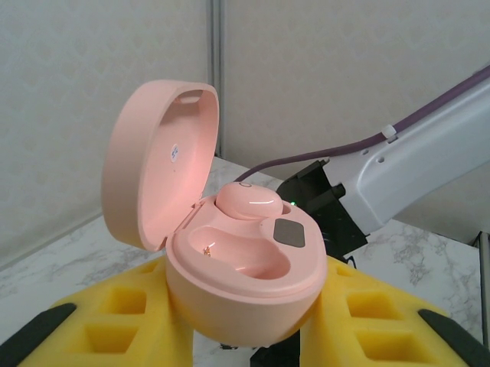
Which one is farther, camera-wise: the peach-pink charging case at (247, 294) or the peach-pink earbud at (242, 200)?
Out of the peach-pink charging case at (247, 294) and the peach-pink earbud at (242, 200), the one further from the camera is the peach-pink earbud.

